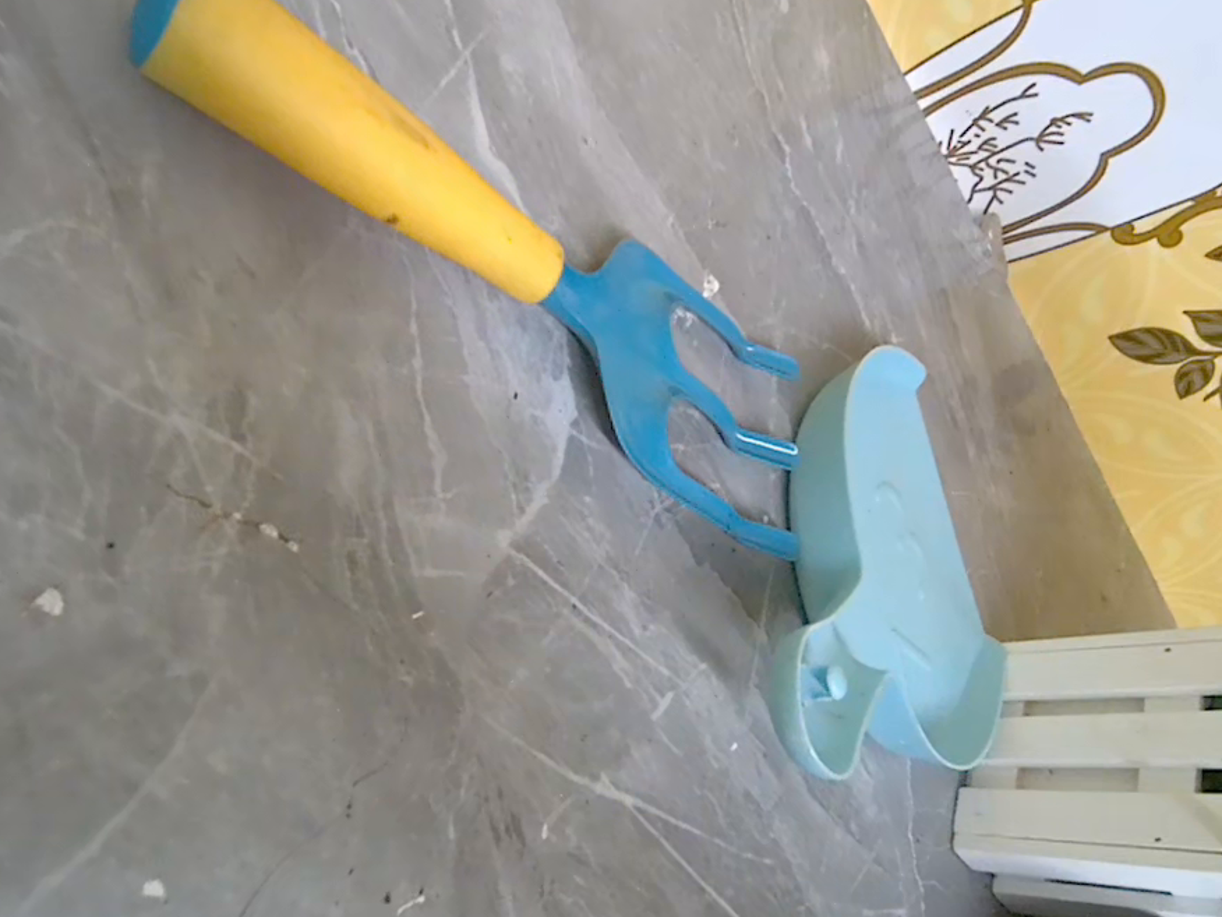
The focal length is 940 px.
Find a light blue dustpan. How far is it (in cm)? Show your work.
Position in the image: (897, 588)
Endpoints: (885, 346), (885, 747)
Size in pixels = 747 - 346 = 401 px
Real size ≈ 14.2 cm
Depth = focal length * real size / size in pixels = 940 * 14.2 / 401 = 33.3 cm
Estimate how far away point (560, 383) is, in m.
0.255
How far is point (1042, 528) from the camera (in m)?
0.492
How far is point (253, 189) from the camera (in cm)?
19.9
